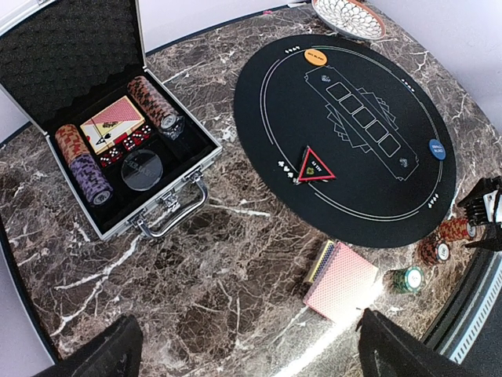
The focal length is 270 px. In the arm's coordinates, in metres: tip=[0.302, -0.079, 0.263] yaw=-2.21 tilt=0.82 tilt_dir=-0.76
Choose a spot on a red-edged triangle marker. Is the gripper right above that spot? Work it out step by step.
Red-edged triangle marker: at (314, 169)
Spot straight below the gripper: (223, 307)
Gap right in the picture ≈ 0.133 m
Gap up in the picture ≈ 0.195 m
Picture right, in the arm's axes = (cos(yaw), sin(yaw)) = (cos(-2.21), sin(-2.21)) = (-0.597, -0.803)
Picture up, in the arm's axes = (-sin(yaw), cos(yaw)) = (0.803, -0.597)
Move = gap right * picture right + gap up * picture up = 0.133 * (-0.597, -0.803) + 0.195 * (0.803, -0.597) = (0.077, -0.223) m
New position = tip + move = (0.302, -0.079) + (0.077, -0.223) = (0.379, -0.302) m
Length of the move = sqrt(0.077^2 + (-0.223)^2) = 0.236 m
Lined up (within 0.02 m)? 0.236 >= 0.02, so no
